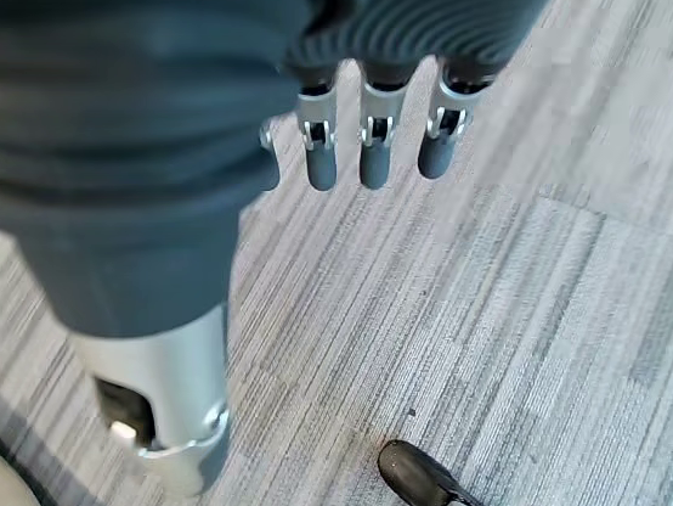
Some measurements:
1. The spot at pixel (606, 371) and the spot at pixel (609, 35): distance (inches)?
~22.6 in
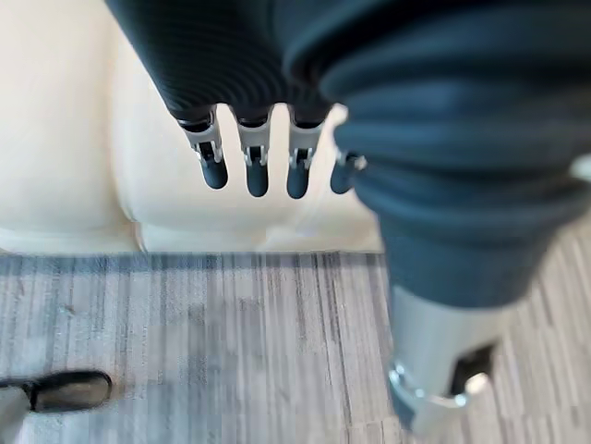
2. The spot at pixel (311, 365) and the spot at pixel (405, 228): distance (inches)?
~28.4 in
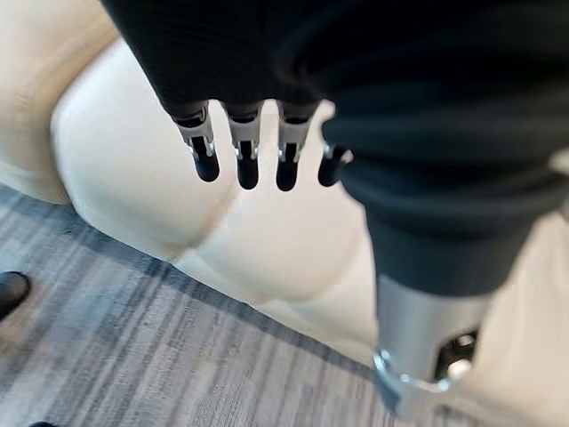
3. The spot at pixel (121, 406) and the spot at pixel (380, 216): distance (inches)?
~28.6 in
